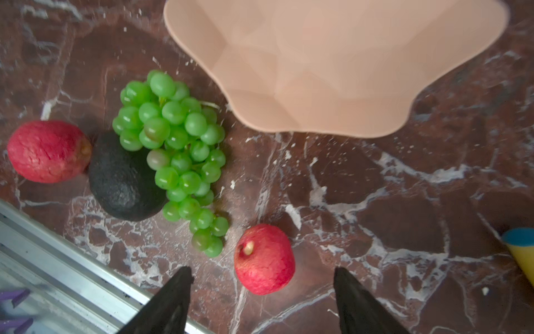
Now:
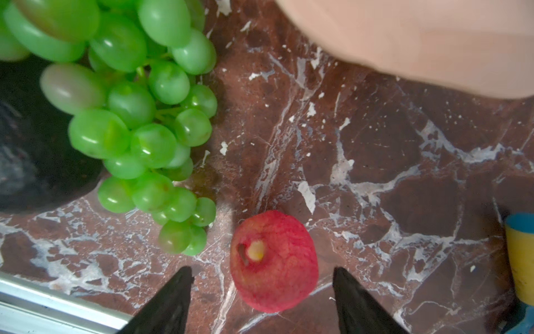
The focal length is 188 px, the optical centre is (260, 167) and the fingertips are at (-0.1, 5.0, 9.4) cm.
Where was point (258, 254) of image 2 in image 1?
[249, 248]
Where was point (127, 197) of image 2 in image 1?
[176, 211]
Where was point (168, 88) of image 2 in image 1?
[197, 153]
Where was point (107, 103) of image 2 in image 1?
[170, 163]
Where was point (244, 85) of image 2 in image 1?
[243, 145]
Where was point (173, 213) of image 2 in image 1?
[200, 224]
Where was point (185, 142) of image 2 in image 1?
[206, 180]
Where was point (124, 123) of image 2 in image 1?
[177, 172]
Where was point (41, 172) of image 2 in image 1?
[141, 197]
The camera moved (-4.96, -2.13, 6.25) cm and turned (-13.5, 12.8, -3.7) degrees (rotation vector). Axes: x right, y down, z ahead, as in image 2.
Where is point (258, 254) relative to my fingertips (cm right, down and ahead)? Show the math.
Match in image 1: (249, 248)
Lens distortion: small
With the camera's turn undone = (249, 248) rotated by (13.5, -12.8, 3.7) degrees = (204, 199)
Disparity in y = 199 - 254 = -55 px
Pixels from centre = 199 - 167 = 32 px
Depth = (focal length × move down - pixels from centre × move ahead) / disparity = (188 × (-2.13) - 32 × 6.25) / (-55) = (-400.44 - 200) / (-55) = -600.44 / (-55) = 10.9 cm
Right of the camera ≈ -0.1 cm
Down from the camera ≈ 4.7 cm
From the fingertips = (right, down, depth) - fingertips = (-0.1, 4.7, 10.9) - (-0.1, 5.0, 9.4) = (0.0, -0.3, 1.5) cm
Between the fingers? maybe
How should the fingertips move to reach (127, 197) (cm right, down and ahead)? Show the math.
Match in image 1: (176, 211)
Lens distortion: small, but non-square pixels can throw off triangulation
Depth ≈ 9.2 cm
Right of the camera ≈ -6.4 cm
Down from the camera ≈ 1.3 cm
From the fingertips = (right, down, depth) - fingertips = (-6.4, 1.3, 9.2) - (-0.1, 5.0, 9.4) = (-6.3, -3.7, -0.2) cm
Between the fingers? no
